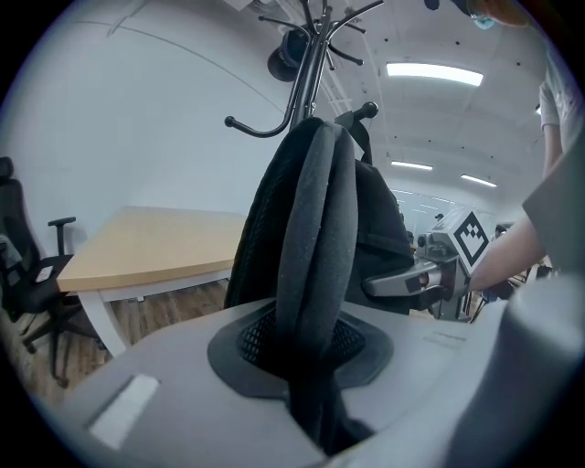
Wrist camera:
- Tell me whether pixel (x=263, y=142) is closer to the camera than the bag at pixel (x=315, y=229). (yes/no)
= No
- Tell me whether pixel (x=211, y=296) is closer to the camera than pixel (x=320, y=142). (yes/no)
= No
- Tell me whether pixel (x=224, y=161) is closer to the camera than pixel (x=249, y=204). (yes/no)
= Yes
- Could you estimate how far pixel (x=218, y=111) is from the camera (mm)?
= 889
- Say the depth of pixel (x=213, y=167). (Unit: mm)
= 1057
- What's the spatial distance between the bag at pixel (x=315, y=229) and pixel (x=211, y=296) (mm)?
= 1418
